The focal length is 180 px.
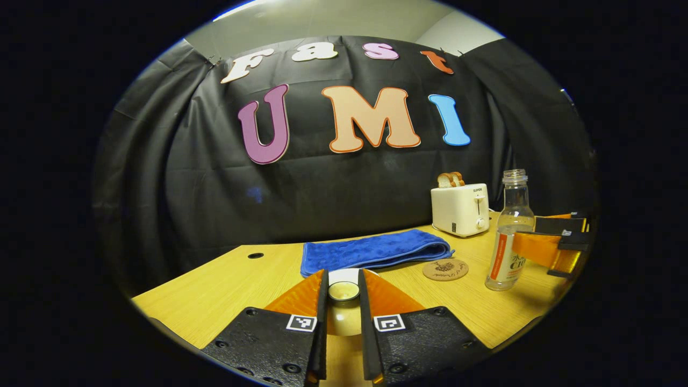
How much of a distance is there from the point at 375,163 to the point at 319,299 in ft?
1.791

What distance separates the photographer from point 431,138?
583mm

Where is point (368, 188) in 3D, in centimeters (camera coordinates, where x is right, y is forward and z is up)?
(8.3, 59.4, 3.6)

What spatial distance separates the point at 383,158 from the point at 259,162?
451mm

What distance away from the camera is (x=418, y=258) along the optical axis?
30.9cm

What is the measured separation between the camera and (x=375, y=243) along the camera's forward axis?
0.398m

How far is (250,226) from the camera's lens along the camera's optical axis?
59.2cm

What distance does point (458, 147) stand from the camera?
23.15 inches

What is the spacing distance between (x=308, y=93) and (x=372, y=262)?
2.235 ft

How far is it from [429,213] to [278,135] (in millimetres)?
644

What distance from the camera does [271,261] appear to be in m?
0.417

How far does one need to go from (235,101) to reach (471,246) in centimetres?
103.1

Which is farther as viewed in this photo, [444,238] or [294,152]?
[294,152]

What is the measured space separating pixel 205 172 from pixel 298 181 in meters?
0.419

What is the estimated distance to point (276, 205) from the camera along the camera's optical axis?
1.931ft

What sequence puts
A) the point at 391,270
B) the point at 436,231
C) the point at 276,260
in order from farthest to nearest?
the point at 436,231
the point at 276,260
the point at 391,270

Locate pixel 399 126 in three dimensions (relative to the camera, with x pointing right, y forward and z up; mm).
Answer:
(206, 574, 303)

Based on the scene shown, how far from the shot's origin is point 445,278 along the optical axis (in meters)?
0.217

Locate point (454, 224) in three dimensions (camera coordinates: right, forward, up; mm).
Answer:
(309, 406, -86)

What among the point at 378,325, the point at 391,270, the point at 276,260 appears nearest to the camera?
the point at 378,325

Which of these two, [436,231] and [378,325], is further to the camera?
[436,231]

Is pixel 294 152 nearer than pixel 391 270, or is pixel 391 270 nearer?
pixel 391 270

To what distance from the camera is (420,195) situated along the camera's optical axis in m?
0.603
